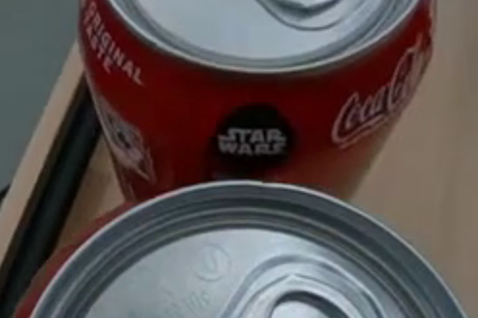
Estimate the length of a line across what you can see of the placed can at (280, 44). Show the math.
Actual size: about 5.8 cm
Edges: (81, 44), (430, 44)
Size in the image = 430 - 81 = 349 px
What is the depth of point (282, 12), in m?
0.094
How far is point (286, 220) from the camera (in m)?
0.071
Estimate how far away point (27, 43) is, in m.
1.377
